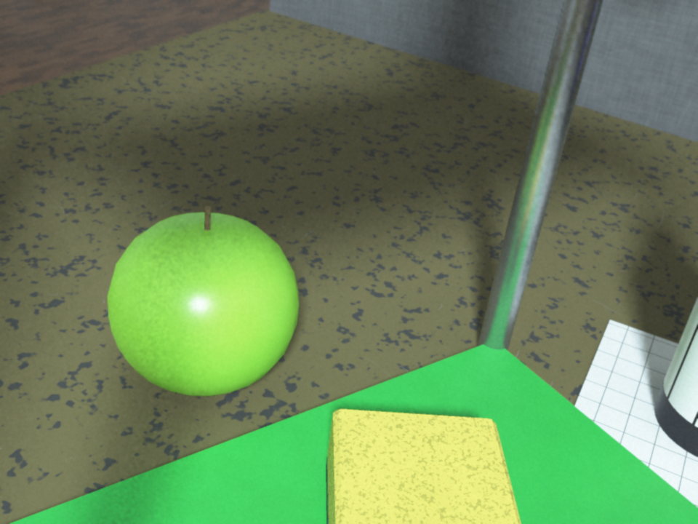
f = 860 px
How far does the spot at (419, 383) sit from the spot at (173, 19) (cm)? No need to be exact. Reply in plain English. -> About 283 cm apart.
Please tell me the depth of the spot at (614, 117) as seen from the camera. (in cm) No need to be exact. Reply in plain English. -> I'd say 73 cm.
What is the distance between the camera and the spot at (425, 207) (cm)? No need to be exact. Reply in plain English. -> Around 56 cm.
For this image, determine the depth of the spot at (337, 334). (in cm) No need to be exact. Reply in plain English. -> Approximately 43 cm.
What's the depth to the spot at (173, 19) (cm)? No need to be exact. Reply in plain English. -> It's about 300 cm away.
I want to know how far the spot at (419, 383) is from the camera. (in cm) No need to be exact. Reply in plain English. -> Maybe 40 cm.
How much more depth does the spot at (214, 120) have than the spot at (485, 416) (cm)? No need to be exact. Reply in plain English. -> Looks like 25 cm.
